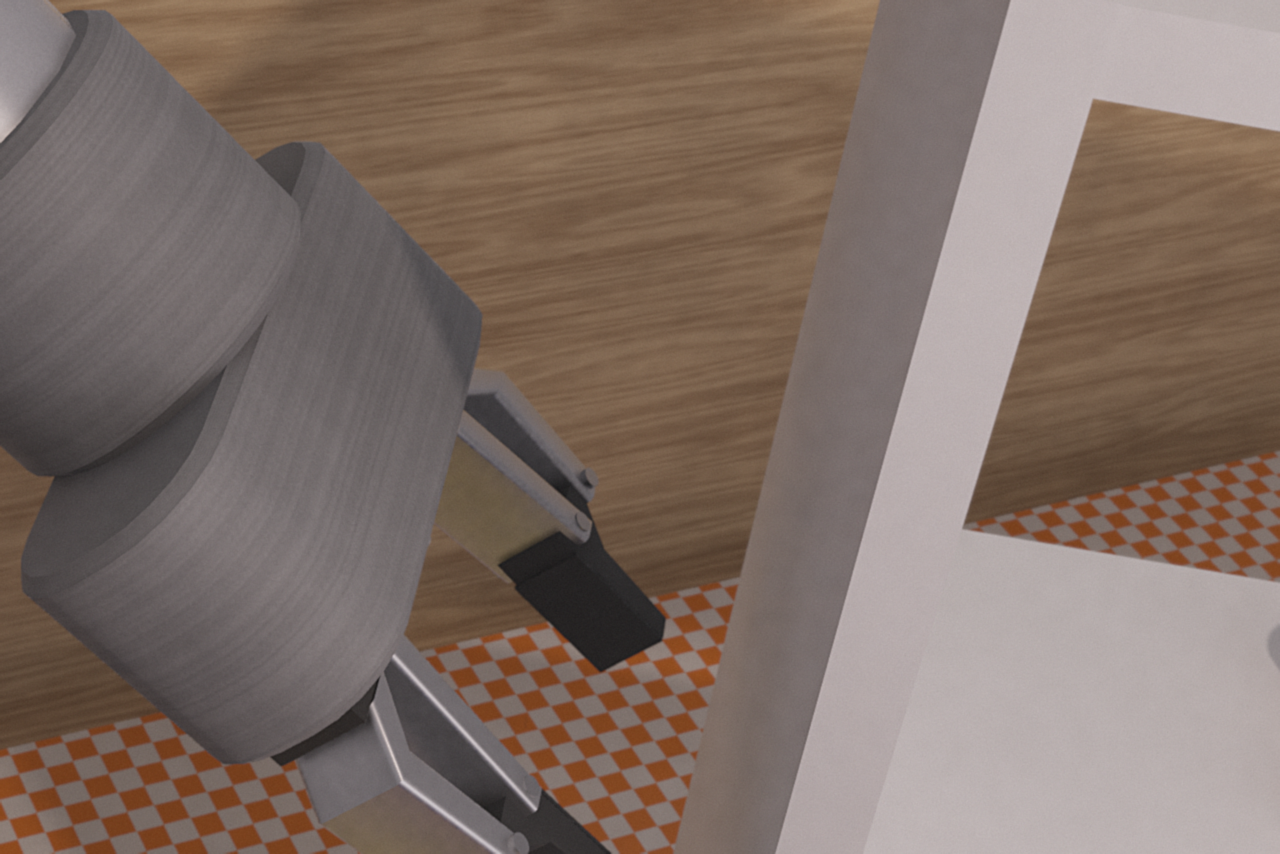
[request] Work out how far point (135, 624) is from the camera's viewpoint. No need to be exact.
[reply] ~18 inches.
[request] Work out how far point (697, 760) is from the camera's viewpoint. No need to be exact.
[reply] ~27 inches.
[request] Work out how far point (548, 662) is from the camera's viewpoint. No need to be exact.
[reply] ~36 inches.
